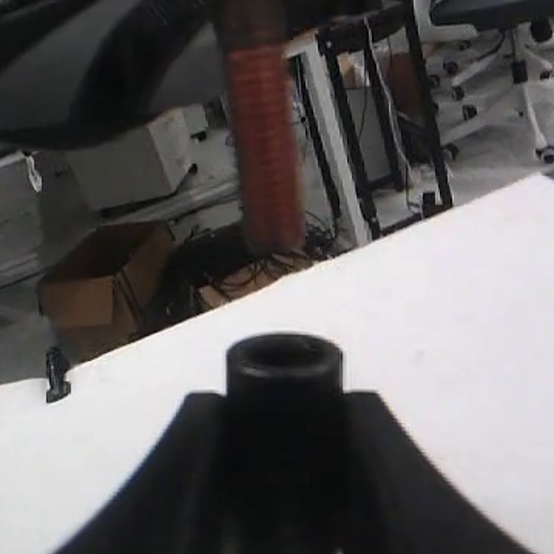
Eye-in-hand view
need width of the cardboard box at (97, 290)
=> 1.5ft
Estimate depth: the cardboard box at (97, 290).
=> 6.8ft
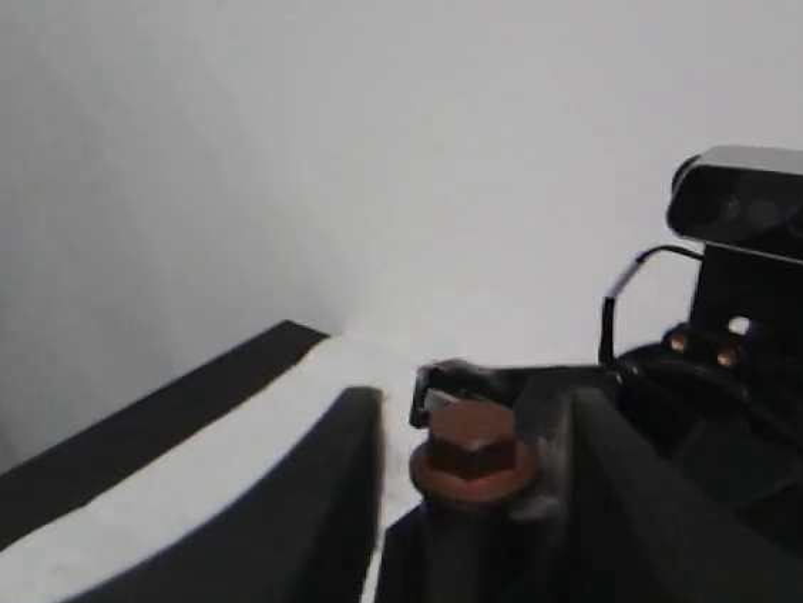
Estimate depth: the copper-coloured bolt at (473, 459).
=> 0.3ft
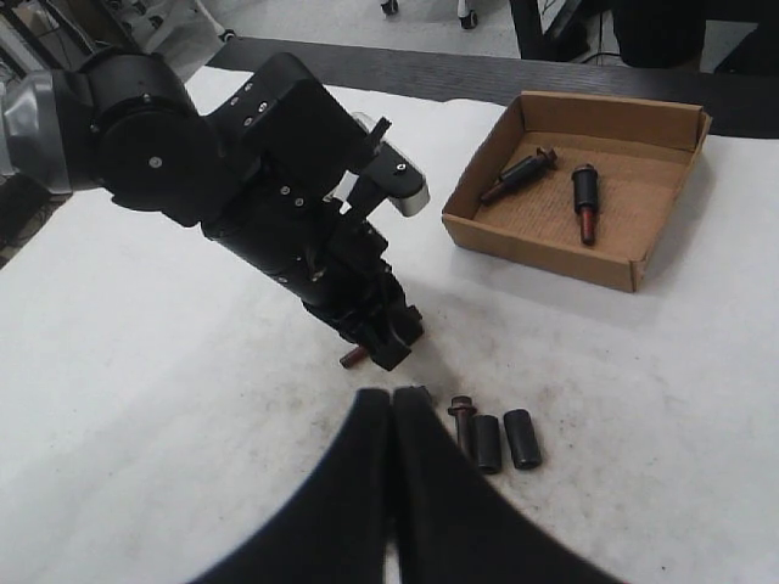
Estimate depth: the cardboard box at (642, 145).
=> 1.6ft
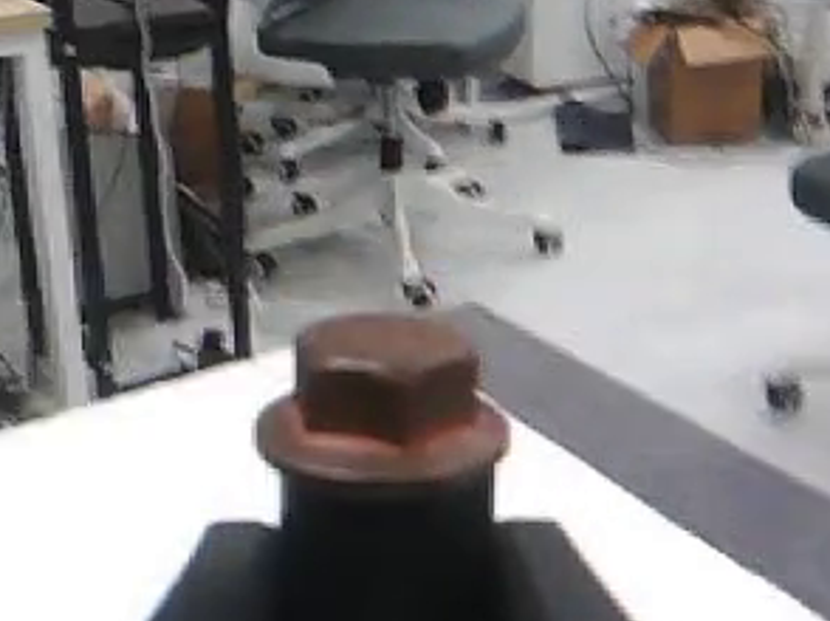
Estimate depth: the rusty bolt at (385, 410).
=> 0.3ft
